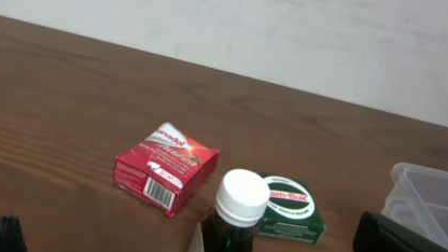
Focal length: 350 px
If a visual-servo error is the bottle at (220, 249)'s pixel position minus the green packet at (292, 222)'s, does the x part of that error point right or left? left
Would the green packet at (292, 222) be in the half of this photo touching the neighbouring image if the neighbour went on the right? yes
Does reaching the white cap at (245, 190) with the camera take a longer move than reaching the green packet at (292, 222)? no
